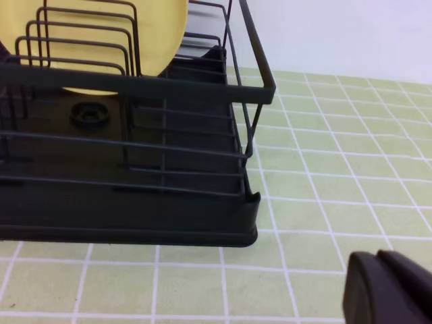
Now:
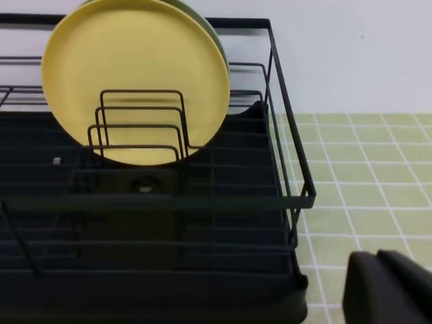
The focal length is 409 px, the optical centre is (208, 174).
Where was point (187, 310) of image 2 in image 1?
[128, 224]
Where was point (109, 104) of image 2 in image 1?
[52, 19]
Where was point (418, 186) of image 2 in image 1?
[370, 137]
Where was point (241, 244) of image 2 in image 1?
[191, 170]
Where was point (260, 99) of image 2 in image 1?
[218, 44]
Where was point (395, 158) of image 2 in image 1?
[349, 112]
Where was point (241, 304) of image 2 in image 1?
[188, 220]
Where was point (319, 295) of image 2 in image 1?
[270, 221]
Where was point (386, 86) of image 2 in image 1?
[342, 46]
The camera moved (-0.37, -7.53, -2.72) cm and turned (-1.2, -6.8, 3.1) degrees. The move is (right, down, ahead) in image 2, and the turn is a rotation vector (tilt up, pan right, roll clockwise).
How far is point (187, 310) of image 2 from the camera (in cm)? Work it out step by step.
In image 1: (128, 224)
Lens distortion: small
With the camera's turn undone = (128, 224) rotated by (1.2, 6.8, -3.1) degrees = (180, 217)
Shift in y = 217 - 310 = -93 px
Pixels from centre = 217 - 174 = 43 px
Depth = (focal length * move down - pixels from centre * move ahead) / shift = (409 * (-7.53) - 43 * (-2.72)) / (-93) = (-3079.77 - (-116.96)) / (-93) = -2962.81 / (-93) = 31.9 cm
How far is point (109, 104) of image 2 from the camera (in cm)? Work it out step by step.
In image 1: (52, 19)
Lens distortion: small
With the camera's turn undone = (52, 19) rotated by (1.2, 6.8, -3.1) degrees = (96, 22)
Shift in y = 22 - 104 = -82 px
Pixels from centre = 22 - 174 = -152 px
Depth = (focal length * move down - pixels from centre * move ahead) / shift = (409 * (-7.53) - (-152) * (-2.72)) / (-82) = (-3079.77 - 413.44) / (-82) = -3493.21 / (-82) = 42.6 cm
